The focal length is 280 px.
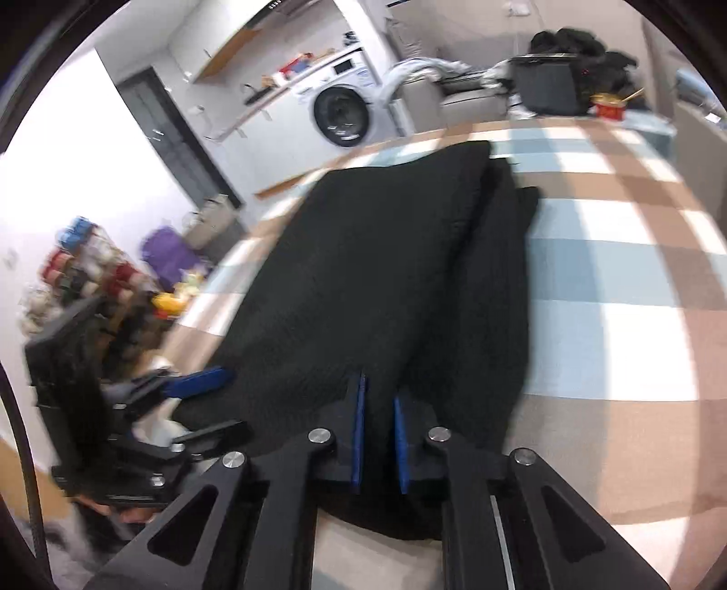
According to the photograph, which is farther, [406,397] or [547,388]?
[547,388]

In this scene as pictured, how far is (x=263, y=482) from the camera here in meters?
0.06

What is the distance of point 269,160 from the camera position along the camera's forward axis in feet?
7.91

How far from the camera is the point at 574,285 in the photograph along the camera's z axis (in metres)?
0.16

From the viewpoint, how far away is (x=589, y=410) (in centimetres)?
10.8

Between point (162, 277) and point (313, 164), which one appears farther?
point (313, 164)

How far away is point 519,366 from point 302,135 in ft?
8.41

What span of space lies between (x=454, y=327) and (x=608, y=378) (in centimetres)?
9.8

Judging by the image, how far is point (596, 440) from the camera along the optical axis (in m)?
0.10

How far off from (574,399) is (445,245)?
126 millimetres

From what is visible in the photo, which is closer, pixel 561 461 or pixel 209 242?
pixel 561 461

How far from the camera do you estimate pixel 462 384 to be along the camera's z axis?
0.13 meters

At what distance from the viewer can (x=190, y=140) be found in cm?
209.0

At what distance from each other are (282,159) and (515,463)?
2.93 meters

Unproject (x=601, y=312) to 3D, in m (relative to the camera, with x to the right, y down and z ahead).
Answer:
(0.144, -0.001, 0.135)

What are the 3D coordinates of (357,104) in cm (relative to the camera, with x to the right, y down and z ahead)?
(-12.1, -143.4, 151.5)

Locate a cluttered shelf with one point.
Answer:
(87, 272)

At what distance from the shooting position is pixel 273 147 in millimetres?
2253
